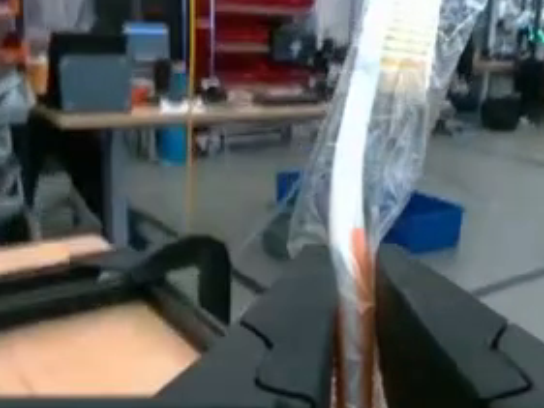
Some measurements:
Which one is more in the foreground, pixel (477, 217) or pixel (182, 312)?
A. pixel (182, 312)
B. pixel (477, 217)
A.

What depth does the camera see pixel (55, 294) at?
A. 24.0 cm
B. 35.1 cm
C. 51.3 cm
C.

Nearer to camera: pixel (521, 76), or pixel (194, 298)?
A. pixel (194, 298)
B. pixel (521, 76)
A.

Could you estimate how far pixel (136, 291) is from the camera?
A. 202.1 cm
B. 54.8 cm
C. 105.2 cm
B.

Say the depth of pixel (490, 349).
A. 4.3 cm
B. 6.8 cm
B.

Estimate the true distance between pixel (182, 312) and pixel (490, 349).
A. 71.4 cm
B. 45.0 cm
B.

